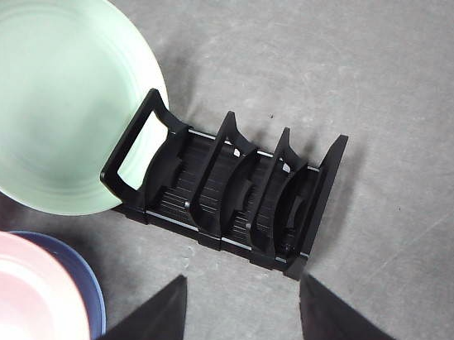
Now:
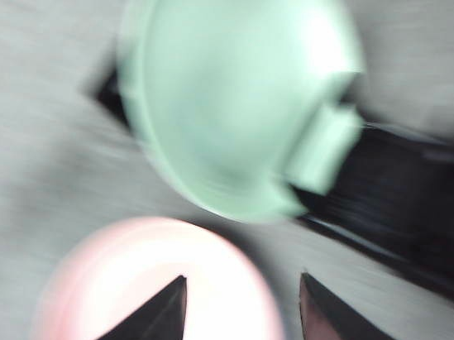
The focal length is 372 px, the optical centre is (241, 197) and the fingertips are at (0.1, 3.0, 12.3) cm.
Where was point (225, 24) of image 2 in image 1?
[47, 53]
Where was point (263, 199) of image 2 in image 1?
[96, 196]
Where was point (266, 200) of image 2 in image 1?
[99, 196]
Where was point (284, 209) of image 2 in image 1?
[115, 203]
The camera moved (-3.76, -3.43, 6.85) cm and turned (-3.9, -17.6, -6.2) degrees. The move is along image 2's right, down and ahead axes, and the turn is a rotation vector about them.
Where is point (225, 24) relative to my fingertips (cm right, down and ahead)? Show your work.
Same point in image 1: (47, 53)
Lens distortion: small
With the camera's turn undone = (47, 53) rotated by (3.9, 17.6, 6.2) degrees = (188, 26)
Disparity in x = 188 - 225 = -37 px
Pixels from centre = 188 - 241 = -53 px
Depth = (focal length × move right - pixels from centre × move ahead) / disparity = (372 × (-3.76) - (-53) × 6.85) / (-37) = (-1398.72 - (-363.05)) / (-37) = -1035.67 / (-37) = 28.0 cm
Right of the camera = (x - centre x) × depth / focal length = (225 - 241) × 28.0 / 372 = -1.2 cm
Down from the camera = (y - centre y) × depth / focal length = (24 - 197) × 28.0 / 372 = -13.0 cm
Offset = (right, down, depth) - fingertips = (-1.2, -13.0, 28.0) - (0.1, 3.0, 12.3) = (-1.3, -16.0, 15.7) cm
Between the fingers? no
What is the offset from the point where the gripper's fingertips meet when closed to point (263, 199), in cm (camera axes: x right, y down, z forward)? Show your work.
Same point in image 1: (96, 196)
Lens distortion: small
With the camera's turn undone = (96, 196) rotated by (3.9, 17.6, 6.2) degrees = (219, 163)
Disparity in x = 219 - 263 = -44 px
Pixels from centre = 219 - 241 = -22 px
Depth = (focal length × move right - pixels from centre × move ahead) / disparity = (372 × (-3.76) - (-22) × 6.85) / (-44) = (-1398.72 - (-150.7)) / (-44) = -1248.02 / (-44) = 28.4 cm
Right of the camera = (x - centre x) × depth / focal length = (263 - 241) × 28.4 / 372 = 1.7 cm
Down from the camera = (y - centre y) × depth / focal length = (199 - 197) × 28.4 / 372 = 0.2 cm
Offset = (right, down, depth) - fingertips = (1.7, 0.2, 28.4) - (0.1, 3.0, 12.3) = (1.6, -2.8, 16.1) cm
Between the fingers? no
